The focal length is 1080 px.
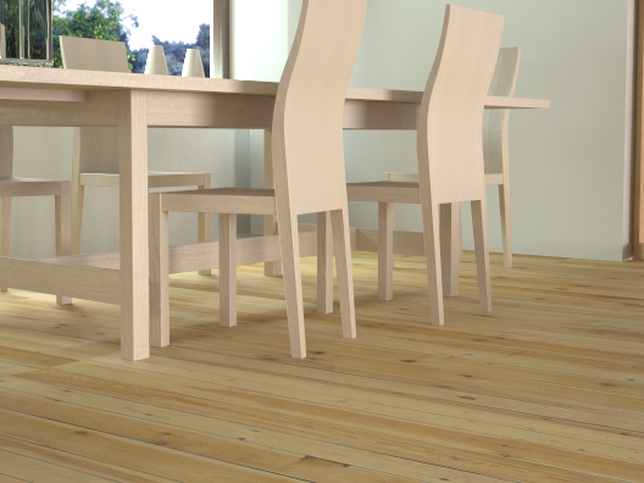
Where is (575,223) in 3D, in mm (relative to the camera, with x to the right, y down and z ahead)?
(1266, -88, 5331)

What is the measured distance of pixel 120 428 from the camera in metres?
2.27

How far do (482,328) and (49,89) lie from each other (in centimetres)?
148

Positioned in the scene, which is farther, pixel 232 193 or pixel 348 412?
pixel 232 193

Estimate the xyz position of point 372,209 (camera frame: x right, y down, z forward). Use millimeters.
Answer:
(287, -183, 6095)

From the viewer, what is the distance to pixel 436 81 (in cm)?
339

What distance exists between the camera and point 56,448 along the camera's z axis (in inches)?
84.1

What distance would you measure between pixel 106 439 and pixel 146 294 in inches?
31.8

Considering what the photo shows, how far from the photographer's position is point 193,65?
6.03 metres

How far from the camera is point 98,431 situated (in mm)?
2253

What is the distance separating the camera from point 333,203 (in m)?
3.16

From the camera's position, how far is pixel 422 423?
7.47 feet

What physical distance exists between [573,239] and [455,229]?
1.50 m

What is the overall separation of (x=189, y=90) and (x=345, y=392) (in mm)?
924

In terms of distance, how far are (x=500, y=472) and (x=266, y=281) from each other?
2.64 m

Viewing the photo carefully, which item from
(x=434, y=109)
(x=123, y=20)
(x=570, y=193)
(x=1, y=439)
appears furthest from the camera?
(x=123, y=20)

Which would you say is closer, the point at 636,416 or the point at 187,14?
the point at 636,416

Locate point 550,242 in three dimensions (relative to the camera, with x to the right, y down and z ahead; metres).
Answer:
(1.16, 0.00, 5.42)

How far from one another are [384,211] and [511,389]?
1471 millimetres

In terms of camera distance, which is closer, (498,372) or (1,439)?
(1,439)

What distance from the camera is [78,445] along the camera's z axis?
7.05 feet

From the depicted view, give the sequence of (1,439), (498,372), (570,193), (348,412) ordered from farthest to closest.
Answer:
(570,193) → (498,372) → (348,412) → (1,439)

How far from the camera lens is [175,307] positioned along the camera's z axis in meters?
3.83
